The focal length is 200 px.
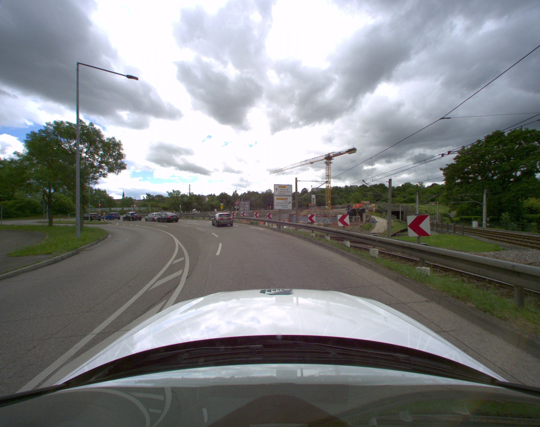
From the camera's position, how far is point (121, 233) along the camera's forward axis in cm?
1783

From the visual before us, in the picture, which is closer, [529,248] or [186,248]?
[186,248]

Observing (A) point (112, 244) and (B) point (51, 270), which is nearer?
(B) point (51, 270)

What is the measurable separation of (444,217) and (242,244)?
73005 millimetres

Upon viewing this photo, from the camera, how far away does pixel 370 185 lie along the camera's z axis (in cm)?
1980

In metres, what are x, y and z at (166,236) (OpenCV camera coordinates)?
(-7.67, 1.73, 14.52)

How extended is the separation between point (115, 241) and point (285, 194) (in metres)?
13.2

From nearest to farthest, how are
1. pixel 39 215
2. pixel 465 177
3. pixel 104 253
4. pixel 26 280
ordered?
pixel 26 280 → pixel 104 253 → pixel 465 177 → pixel 39 215

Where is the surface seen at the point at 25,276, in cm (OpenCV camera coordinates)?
(-684, 174, 557)

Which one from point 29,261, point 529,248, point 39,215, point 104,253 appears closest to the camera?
point 29,261

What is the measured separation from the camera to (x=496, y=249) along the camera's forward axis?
12.7 metres

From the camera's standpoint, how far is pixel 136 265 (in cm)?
650

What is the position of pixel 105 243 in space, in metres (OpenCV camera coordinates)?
(-10.02, 1.83, 12.04)

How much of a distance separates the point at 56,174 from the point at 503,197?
65517 millimetres

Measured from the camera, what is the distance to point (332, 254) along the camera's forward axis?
6947 mm

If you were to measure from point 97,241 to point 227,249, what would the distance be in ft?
31.5

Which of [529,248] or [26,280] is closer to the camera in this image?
[26,280]

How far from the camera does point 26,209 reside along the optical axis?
50871mm

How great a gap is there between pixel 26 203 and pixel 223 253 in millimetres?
73649

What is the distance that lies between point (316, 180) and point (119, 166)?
63.1 ft

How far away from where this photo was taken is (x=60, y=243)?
10268 mm

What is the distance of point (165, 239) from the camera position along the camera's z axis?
1308 centimetres

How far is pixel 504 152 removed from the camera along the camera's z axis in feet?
124
